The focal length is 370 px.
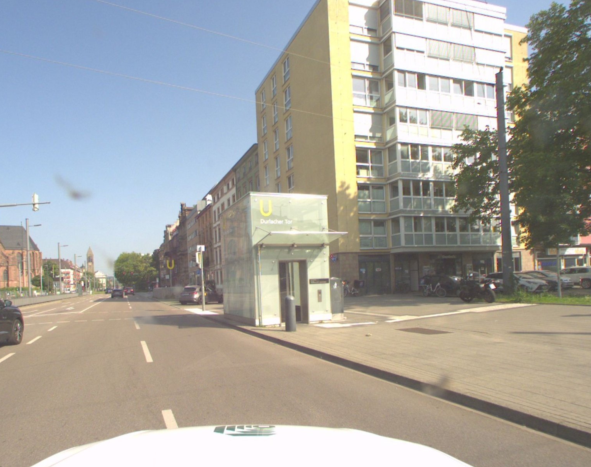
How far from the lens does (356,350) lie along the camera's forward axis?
25.5 ft

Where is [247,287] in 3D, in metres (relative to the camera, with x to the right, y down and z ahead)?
(-1.64, 1.76, 12.31)

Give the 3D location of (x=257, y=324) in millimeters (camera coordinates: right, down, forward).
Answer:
(-1231, 2826, 11441)

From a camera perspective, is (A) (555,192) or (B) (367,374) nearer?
(B) (367,374)

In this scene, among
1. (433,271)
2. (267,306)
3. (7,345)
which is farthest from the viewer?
(433,271)

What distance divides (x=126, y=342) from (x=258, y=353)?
422 centimetres

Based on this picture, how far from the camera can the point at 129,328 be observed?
43.0ft

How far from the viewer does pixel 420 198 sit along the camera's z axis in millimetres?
30435

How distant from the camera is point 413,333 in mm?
10509

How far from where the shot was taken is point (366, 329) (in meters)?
11.4

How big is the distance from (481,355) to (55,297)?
5485 centimetres

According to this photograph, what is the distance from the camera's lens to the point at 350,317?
599 inches

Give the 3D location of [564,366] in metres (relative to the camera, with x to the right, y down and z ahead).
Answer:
(4.24, 2.14, 6.51)

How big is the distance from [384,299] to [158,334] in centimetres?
1653

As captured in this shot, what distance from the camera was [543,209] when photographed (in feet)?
59.4

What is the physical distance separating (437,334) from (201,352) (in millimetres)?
6287

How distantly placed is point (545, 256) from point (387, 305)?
33.3 metres

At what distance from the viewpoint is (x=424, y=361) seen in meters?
6.82

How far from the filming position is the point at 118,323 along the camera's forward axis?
48.4ft

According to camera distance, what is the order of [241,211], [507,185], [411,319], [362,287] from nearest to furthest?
[241,211], [411,319], [507,185], [362,287]

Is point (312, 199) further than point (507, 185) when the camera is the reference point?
No

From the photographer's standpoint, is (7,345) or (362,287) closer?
(7,345)

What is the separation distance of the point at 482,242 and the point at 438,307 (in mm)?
17874
